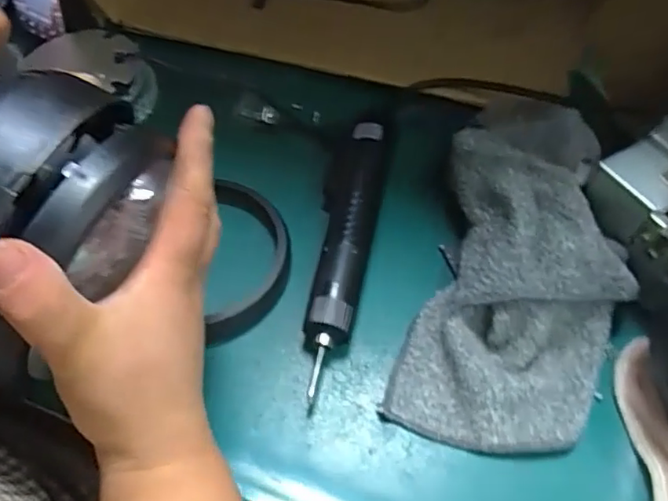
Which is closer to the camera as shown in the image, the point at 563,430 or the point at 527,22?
the point at 563,430

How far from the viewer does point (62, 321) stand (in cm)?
20.3

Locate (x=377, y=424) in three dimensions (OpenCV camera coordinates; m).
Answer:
(0.027, 0.110, 0.367)

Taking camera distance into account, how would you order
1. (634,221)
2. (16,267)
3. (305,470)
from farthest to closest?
1. (634,221)
2. (305,470)
3. (16,267)

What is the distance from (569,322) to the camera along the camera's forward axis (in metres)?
0.379

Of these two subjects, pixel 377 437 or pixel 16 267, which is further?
pixel 377 437

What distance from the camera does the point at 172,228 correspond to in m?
0.260

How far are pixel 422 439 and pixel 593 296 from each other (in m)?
0.140

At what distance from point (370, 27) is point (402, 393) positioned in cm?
42.7

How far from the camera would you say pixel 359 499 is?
0.339 meters

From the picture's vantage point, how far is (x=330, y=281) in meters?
0.389

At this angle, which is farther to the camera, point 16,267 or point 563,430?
point 563,430

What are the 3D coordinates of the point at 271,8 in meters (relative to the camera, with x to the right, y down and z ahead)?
(-0.068, -0.262, 0.628)

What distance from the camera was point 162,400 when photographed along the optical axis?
0.784 feet

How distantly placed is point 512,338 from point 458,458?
8.4cm

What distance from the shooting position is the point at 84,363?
0.702 feet

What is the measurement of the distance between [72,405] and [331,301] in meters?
0.181

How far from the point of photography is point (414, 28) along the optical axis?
63.9 centimetres

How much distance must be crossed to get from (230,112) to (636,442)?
1.319 ft

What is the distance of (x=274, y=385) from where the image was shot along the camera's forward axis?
1.260 ft

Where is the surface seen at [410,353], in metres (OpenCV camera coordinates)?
(0.051, 0.069, 0.387)

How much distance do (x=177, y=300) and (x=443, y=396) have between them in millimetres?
196

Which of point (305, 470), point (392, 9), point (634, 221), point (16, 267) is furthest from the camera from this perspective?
point (392, 9)
